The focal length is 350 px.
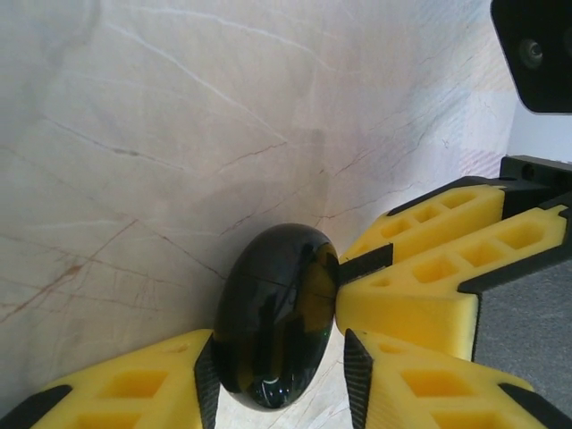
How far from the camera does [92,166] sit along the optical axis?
2.41 inches

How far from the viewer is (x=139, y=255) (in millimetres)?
73

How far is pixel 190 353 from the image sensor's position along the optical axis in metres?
0.076

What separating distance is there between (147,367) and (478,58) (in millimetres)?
269

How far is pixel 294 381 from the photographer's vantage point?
90 mm

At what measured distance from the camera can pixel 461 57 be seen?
20.6 cm

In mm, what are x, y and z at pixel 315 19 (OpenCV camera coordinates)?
(9, -55, 97)

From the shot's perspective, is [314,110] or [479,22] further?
[479,22]

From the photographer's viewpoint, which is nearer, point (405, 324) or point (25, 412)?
point (25, 412)

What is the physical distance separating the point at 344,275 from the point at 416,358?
0.042 m

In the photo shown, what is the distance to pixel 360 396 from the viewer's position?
0.081 m

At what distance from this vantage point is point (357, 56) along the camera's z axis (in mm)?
118

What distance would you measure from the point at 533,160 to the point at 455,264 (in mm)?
73

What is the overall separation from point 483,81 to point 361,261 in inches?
8.86

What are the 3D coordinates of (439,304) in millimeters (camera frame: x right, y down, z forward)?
(37, 21, 82)

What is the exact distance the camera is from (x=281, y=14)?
87 millimetres

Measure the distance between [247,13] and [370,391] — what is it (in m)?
0.087

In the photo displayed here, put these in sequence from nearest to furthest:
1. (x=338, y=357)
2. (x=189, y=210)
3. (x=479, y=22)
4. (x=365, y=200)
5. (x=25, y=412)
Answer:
(x=25, y=412) < (x=189, y=210) < (x=365, y=200) < (x=338, y=357) < (x=479, y=22)

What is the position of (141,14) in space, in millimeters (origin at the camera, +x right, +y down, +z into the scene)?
(-25, -35, 61)

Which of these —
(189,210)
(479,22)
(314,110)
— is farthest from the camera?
(479,22)

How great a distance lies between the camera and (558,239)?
0.272 ft

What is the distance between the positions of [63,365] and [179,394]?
0.024 meters

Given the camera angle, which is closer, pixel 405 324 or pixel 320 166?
pixel 405 324
